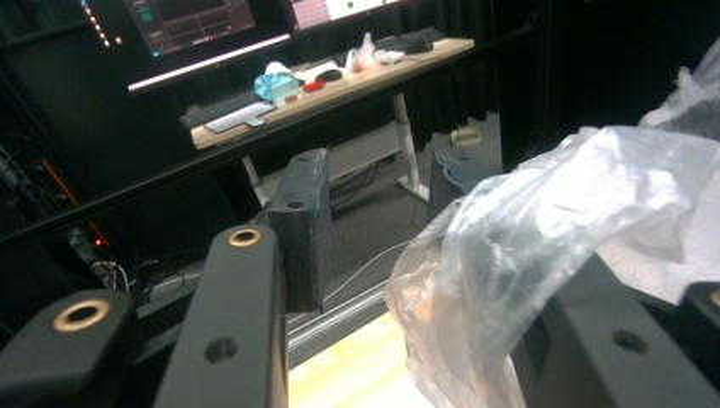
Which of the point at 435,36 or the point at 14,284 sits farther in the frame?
the point at 435,36

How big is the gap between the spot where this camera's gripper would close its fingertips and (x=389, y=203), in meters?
1.823

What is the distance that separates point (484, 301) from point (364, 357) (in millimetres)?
407

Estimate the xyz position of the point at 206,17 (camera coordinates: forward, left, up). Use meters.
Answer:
(1.260, 0.531, 0.643)

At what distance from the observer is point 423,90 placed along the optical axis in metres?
2.154

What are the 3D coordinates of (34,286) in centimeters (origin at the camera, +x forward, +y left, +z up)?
(108.8, 96.9, -24.3)

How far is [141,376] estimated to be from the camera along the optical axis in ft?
0.206

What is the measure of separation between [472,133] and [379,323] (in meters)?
2.005

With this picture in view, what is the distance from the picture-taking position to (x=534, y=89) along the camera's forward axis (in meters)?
1.326

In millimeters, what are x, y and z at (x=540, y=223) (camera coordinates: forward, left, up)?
(66, -32, -3)

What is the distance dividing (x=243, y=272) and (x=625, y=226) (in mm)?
66

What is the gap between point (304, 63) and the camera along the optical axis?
150.3 cm

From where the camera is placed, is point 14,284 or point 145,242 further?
point 145,242

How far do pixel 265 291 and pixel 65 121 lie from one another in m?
1.858

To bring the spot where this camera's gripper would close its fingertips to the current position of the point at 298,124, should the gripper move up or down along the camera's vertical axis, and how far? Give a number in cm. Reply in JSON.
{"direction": "up", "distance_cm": 20.9}

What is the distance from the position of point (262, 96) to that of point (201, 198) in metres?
0.603

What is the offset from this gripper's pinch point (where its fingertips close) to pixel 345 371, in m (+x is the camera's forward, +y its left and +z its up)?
(0.325, 0.023, -0.201)

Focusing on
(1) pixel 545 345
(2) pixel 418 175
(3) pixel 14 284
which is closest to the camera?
(1) pixel 545 345

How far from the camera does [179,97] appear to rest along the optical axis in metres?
1.439

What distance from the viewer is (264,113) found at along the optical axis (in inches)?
43.71

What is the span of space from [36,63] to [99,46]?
427 mm

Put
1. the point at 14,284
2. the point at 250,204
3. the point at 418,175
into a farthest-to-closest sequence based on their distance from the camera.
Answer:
the point at 418,175 → the point at 250,204 → the point at 14,284

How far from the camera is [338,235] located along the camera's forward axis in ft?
5.887

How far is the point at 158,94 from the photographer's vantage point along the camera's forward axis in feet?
4.902

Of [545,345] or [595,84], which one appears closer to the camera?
[545,345]

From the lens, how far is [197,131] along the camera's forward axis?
3.675 feet

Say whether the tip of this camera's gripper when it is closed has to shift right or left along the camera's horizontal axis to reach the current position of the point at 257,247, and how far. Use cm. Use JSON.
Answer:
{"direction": "left", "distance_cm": 2.6}
